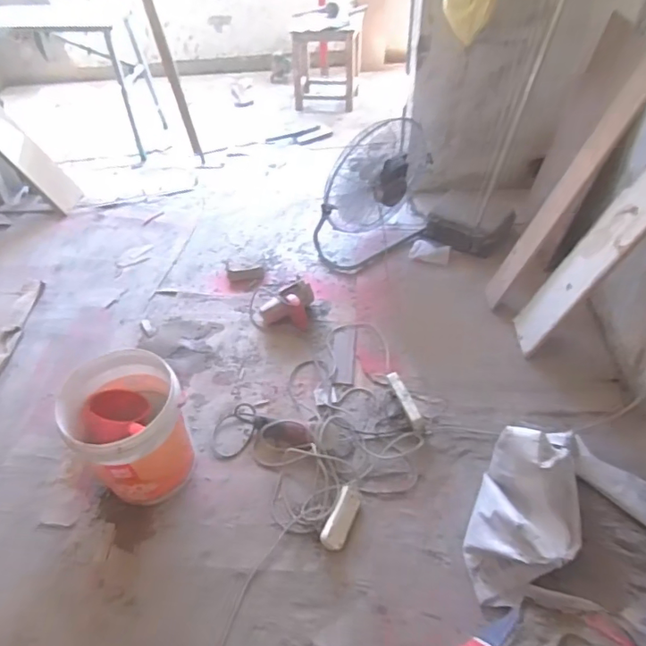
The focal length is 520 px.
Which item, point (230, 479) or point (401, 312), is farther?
point (401, 312)

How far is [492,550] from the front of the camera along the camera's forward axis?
1246 millimetres

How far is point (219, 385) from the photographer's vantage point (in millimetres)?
1653

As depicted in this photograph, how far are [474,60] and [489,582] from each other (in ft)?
5.283

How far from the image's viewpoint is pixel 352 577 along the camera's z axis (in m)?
1.303

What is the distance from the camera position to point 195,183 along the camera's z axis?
233.4 centimetres

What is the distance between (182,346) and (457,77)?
4.420ft

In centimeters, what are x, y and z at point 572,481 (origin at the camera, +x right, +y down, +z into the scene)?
(52.0, 33.3, 115.8)

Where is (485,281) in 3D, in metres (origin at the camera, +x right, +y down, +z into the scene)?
(0.545, -0.142, 1.840)

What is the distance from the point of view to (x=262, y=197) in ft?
7.322

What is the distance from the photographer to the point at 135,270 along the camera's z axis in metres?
1.979

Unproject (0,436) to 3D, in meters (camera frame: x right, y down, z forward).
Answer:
(-1.000, 0.349, 1.537)

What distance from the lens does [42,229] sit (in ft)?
7.059

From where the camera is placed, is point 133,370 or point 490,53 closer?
point 133,370

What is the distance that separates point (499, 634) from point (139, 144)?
91.99 inches

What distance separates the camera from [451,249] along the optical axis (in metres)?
1.899

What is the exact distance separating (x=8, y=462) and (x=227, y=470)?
0.647 metres

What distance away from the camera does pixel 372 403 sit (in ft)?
5.161

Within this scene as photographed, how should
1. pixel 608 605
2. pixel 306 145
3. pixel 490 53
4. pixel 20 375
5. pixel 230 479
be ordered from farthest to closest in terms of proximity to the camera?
pixel 306 145
pixel 490 53
pixel 20 375
pixel 230 479
pixel 608 605

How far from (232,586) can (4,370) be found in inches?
40.20

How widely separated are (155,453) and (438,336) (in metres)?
0.956

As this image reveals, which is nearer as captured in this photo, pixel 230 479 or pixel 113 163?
pixel 230 479

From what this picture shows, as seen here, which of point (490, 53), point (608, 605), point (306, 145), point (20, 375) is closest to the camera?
point (608, 605)
